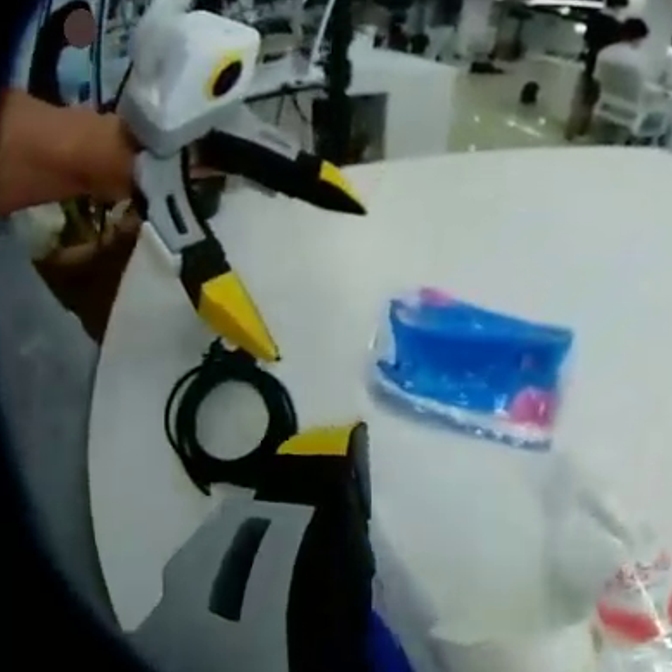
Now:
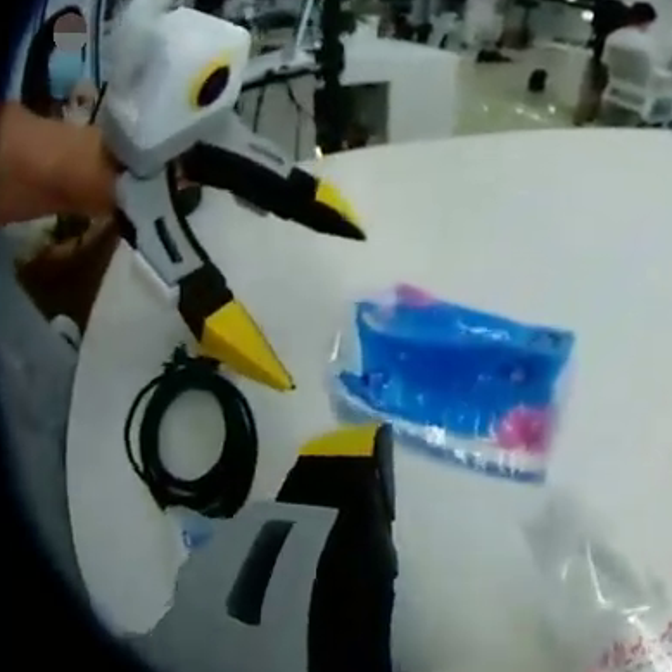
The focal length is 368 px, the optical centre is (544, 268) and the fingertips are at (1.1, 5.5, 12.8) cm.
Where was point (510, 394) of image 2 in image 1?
[520, 379]
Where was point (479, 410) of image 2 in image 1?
[493, 392]
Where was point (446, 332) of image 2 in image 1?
[465, 327]
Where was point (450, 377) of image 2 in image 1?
[469, 365]
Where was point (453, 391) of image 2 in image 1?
[472, 376]
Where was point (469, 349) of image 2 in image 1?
[484, 341]
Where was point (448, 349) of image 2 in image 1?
[467, 341]
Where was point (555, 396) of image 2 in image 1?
[559, 381]
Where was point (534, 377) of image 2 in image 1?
[541, 365]
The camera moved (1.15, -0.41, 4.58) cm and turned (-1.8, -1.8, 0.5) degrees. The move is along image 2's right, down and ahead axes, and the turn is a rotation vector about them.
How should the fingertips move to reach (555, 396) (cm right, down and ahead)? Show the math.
Match in image 1: (559, 381)
Lens distortion: small
With the camera's turn undone = (559, 381) rotated by (1.8, 1.8, -0.5) degrees = (571, 368)
Shift in y = 368 - 396 = -28 px
Pixels from centre = 368 - 268 = 100 px
Depth = (focal length * move down - pixels from centre * move ahead) / shift = (368 * (-0.41) - 100 * 4.58) / (-28) = (-150.88 - 458) / (-28) = -608.88 / (-28) = 21.7 cm
Right of the camera ~ 0.7 cm
Down from the camera ~ 8.0 cm
Offset = (right, down, depth) - fingertips = (0.7, 8.0, 21.7) - (1.1, 5.5, 12.8) = (-0.4, 2.5, 8.9) cm
Would closing now pinch that exact spot? no
